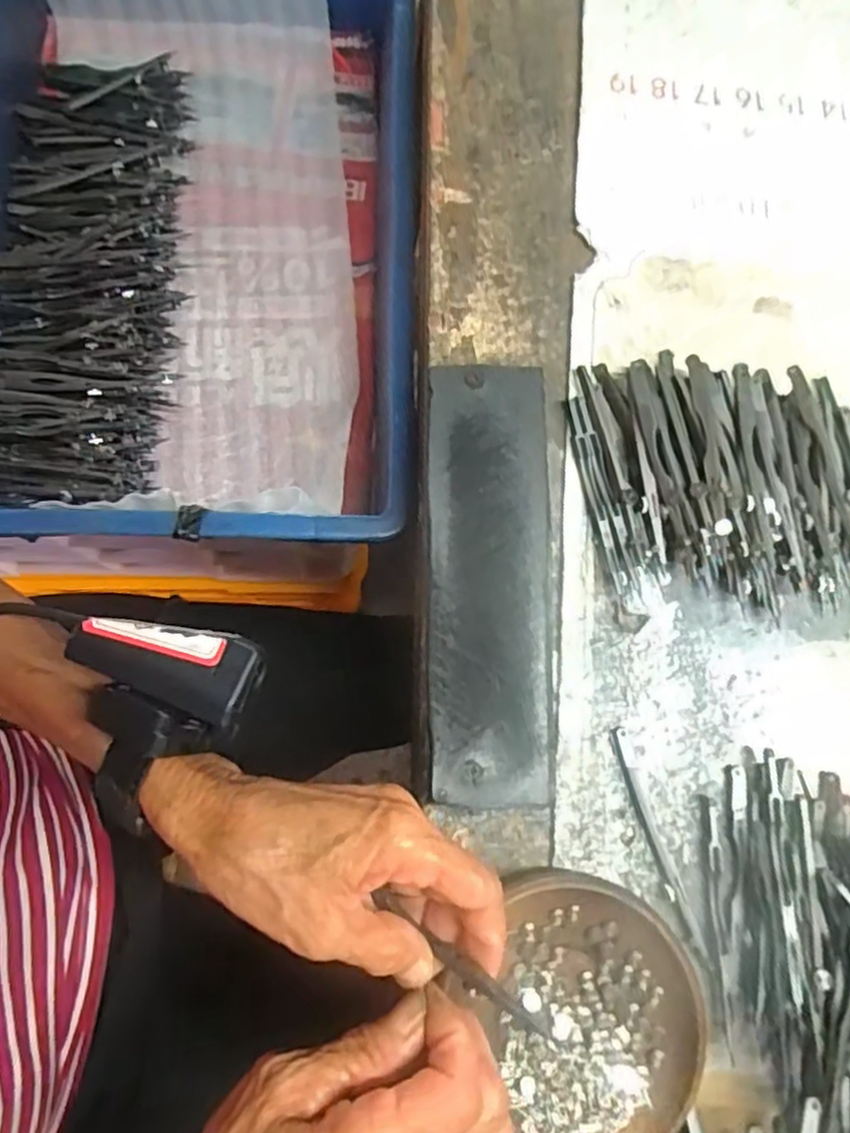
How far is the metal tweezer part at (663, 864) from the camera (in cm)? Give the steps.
Opposite edges: (614, 728), (706, 973)
Physical span ≈ 12.1 cm
Apparent span = √((706 - 614)² + (973 - 728)²) = 262 px
Focal length ≈ 710 px
Distance from the camera = focal length × physical span / apparent span = 710 × 12.1 / 262 = 32.8 cm
